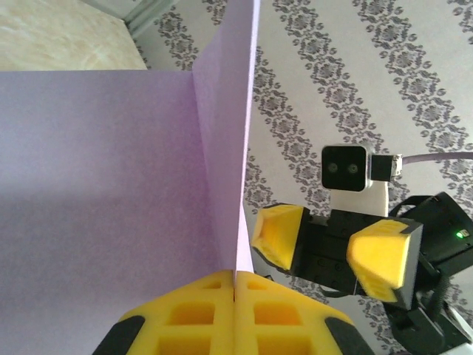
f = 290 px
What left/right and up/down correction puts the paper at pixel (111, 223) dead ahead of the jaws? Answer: Left: 49 mm / up: 6 mm.
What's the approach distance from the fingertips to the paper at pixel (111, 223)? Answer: Roughly 26 mm.
